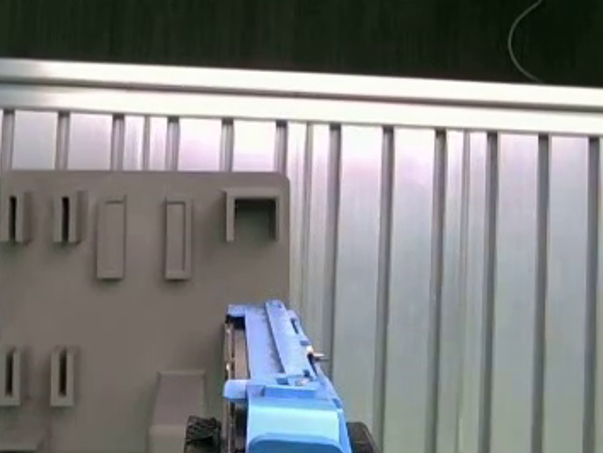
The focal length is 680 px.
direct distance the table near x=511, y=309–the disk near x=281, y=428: 439mm
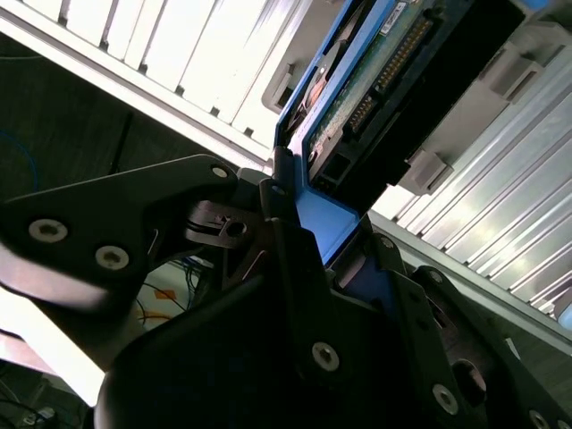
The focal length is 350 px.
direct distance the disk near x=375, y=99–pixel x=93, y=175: 1462mm
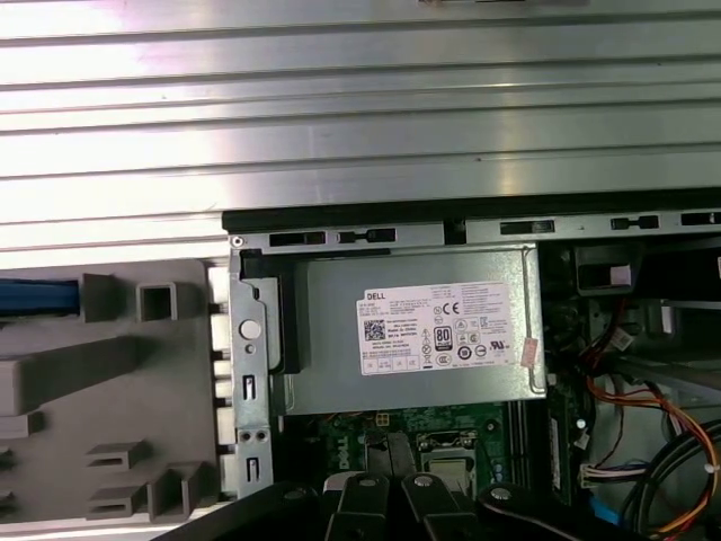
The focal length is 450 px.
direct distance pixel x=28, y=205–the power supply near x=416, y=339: 361mm
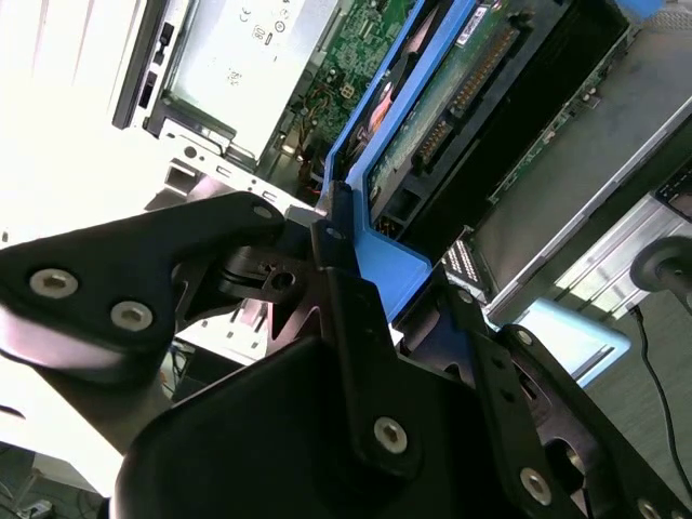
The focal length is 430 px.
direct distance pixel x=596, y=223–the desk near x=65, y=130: 545mm
